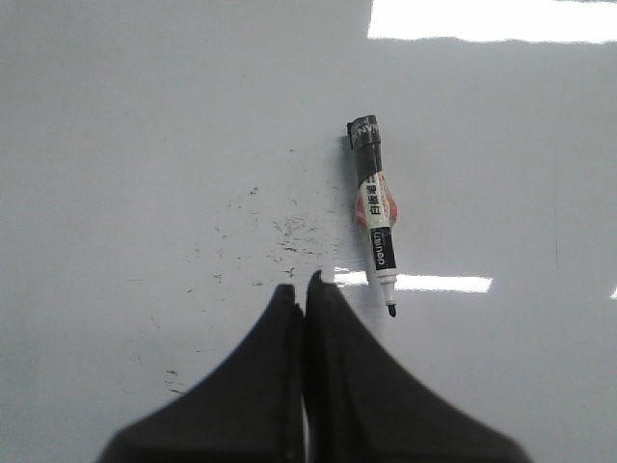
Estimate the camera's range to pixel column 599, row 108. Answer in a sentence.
Pixel column 599, row 108 sits about 36.5cm away.
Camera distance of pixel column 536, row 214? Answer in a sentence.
That's 34.7cm.
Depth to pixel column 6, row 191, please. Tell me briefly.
Looks like 34.1cm.
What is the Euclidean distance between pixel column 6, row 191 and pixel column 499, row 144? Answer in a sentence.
They're about 36.2cm apart.
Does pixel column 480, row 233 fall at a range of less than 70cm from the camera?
yes
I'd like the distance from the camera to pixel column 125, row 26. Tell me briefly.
36.8cm from the camera.
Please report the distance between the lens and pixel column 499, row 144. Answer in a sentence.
I'd say 35.7cm.
